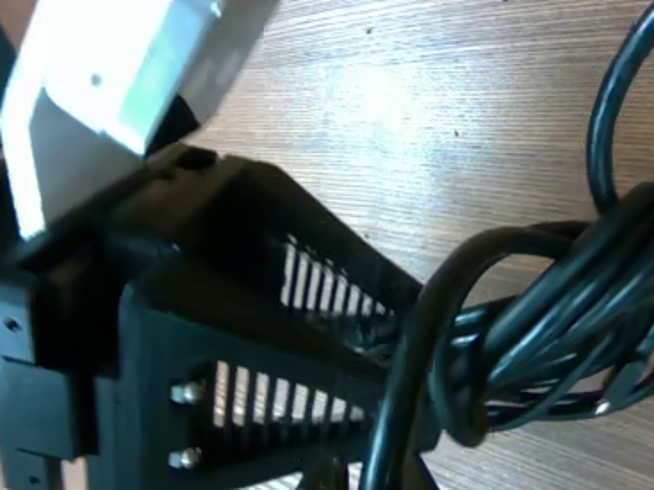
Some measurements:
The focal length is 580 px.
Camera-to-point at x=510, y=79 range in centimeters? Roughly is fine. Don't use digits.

Twenty-eight centimetres.

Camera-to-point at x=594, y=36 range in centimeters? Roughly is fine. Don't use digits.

Twenty-five centimetres.

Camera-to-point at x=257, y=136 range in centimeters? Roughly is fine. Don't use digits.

Thirty-nine centimetres.

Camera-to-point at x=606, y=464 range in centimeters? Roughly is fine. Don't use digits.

Twenty-five centimetres.

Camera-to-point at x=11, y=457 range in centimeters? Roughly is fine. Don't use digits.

Thirteen centimetres.

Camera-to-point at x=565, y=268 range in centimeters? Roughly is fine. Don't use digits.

Thirteen centimetres.

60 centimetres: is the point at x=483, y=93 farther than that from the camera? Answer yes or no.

No.

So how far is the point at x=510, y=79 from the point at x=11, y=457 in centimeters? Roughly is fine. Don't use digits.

Twenty-five centimetres.

